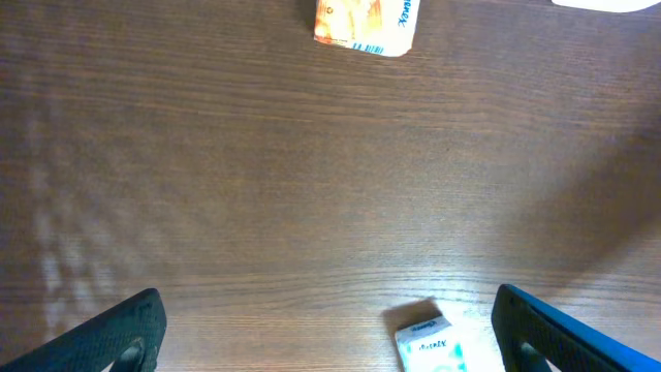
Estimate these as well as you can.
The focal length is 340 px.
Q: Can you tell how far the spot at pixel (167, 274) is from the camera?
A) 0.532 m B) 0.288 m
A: B) 0.288 m
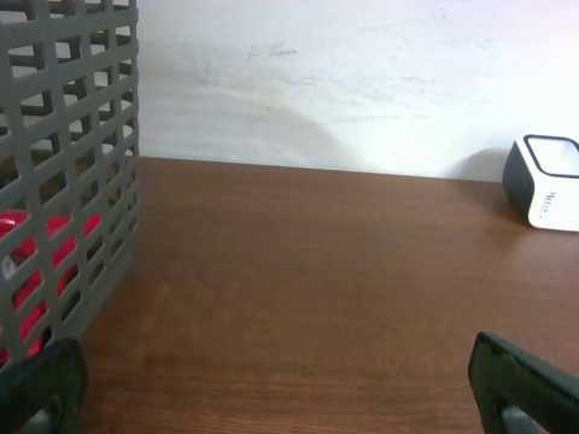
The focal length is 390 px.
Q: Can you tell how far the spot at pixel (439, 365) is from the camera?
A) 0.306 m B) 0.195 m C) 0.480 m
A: A) 0.306 m
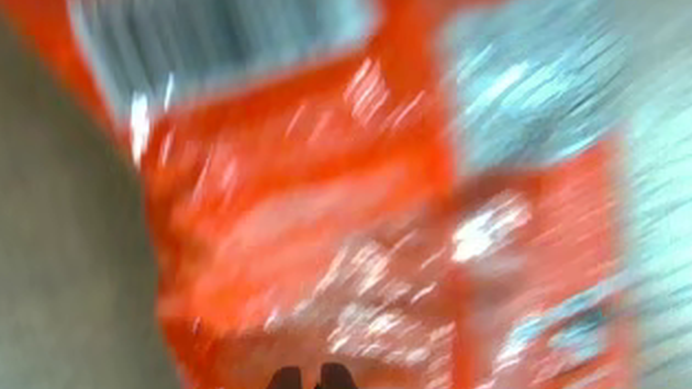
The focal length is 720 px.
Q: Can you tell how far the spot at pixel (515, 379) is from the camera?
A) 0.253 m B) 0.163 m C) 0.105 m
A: B) 0.163 m
